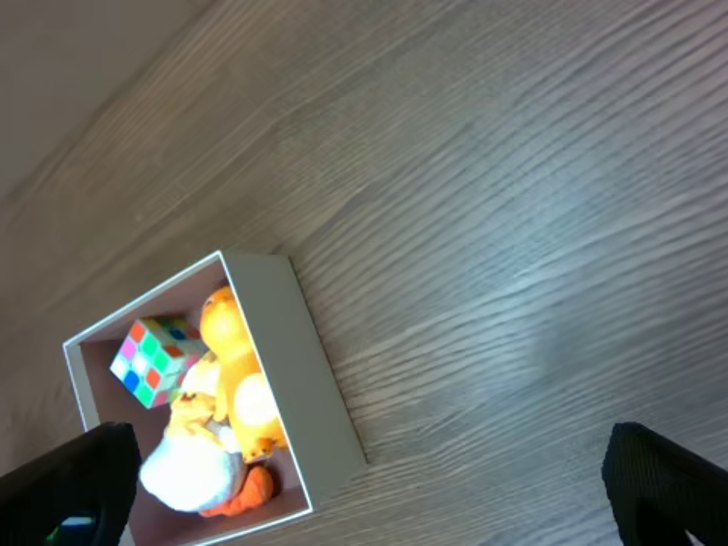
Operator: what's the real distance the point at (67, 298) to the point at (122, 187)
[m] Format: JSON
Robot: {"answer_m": 0.149}
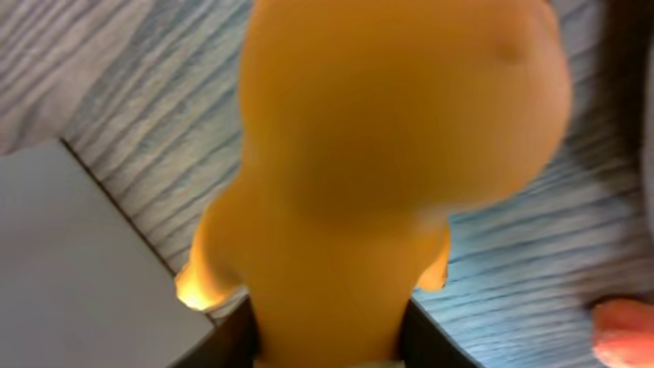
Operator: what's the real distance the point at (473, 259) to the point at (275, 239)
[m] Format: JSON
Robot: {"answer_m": 0.096}
